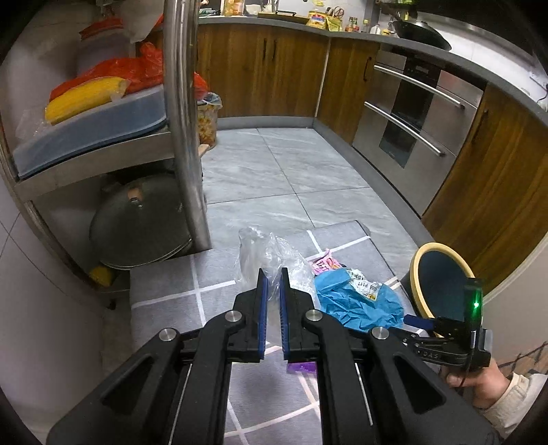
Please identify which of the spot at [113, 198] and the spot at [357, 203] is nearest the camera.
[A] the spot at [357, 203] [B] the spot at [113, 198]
[B]

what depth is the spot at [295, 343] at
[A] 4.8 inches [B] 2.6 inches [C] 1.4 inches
[B]

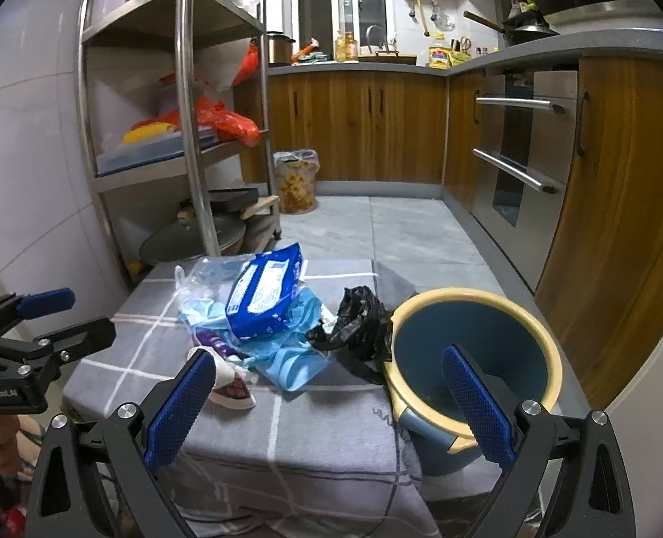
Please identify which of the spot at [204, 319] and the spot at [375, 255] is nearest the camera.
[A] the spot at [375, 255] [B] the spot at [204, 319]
[B]

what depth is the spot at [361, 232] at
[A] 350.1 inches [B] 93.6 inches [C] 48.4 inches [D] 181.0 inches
[C]

